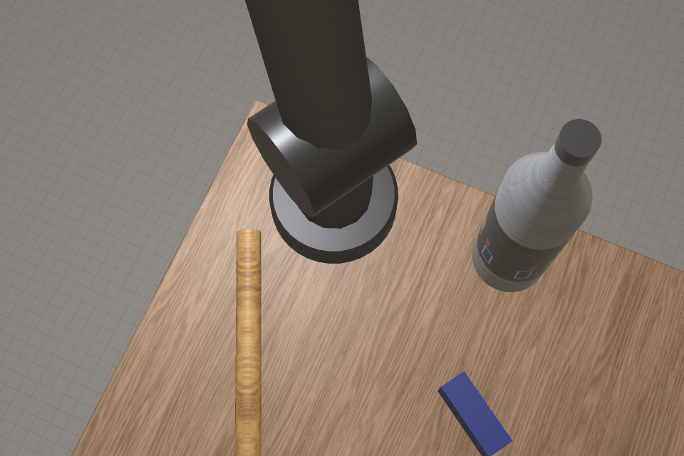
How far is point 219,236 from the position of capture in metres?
0.951

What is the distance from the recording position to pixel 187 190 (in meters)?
1.694

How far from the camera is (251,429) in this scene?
865 millimetres

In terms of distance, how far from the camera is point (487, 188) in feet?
5.557

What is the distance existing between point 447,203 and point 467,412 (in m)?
0.222

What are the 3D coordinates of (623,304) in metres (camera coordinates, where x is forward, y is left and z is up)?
(0.928, -0.285, -0.077)

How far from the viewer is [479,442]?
856 millimetres

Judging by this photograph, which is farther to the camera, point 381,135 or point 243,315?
point 243,315

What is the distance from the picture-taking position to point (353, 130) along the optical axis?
2.396ft

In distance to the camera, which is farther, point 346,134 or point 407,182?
point 407,182

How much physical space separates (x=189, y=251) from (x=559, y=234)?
15.26 inches

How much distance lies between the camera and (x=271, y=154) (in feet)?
2.545

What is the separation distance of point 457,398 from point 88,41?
4.005 ft

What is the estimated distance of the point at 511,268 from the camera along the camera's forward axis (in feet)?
2.810

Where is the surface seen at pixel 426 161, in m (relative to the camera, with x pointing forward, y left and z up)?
(1.711, -0.157, 0.124)

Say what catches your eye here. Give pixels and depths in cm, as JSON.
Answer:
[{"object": "bottle", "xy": [536, 210], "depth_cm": 73.7}]

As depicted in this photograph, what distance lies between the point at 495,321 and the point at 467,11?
1.033 metres
